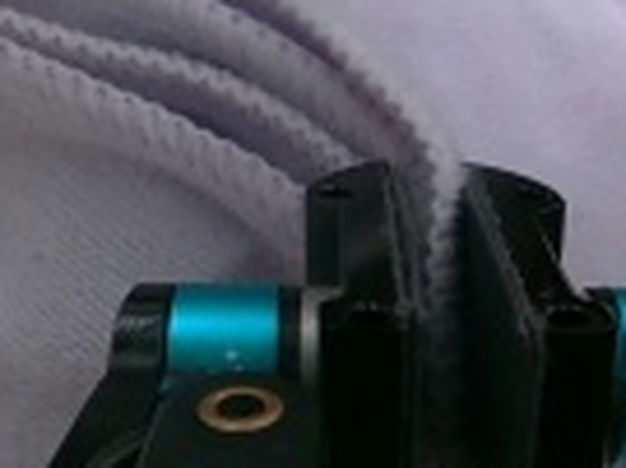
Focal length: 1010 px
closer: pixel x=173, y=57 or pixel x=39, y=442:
Pixel x=173, y=57.
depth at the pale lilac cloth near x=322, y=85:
10.0 cm.
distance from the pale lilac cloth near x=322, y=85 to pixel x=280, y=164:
1.0 cm.
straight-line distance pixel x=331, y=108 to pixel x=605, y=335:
3.8 cm.
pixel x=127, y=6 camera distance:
10.0 cm.
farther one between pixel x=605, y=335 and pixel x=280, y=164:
Pixel x=280, y=164.
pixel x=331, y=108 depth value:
10.1 cm.
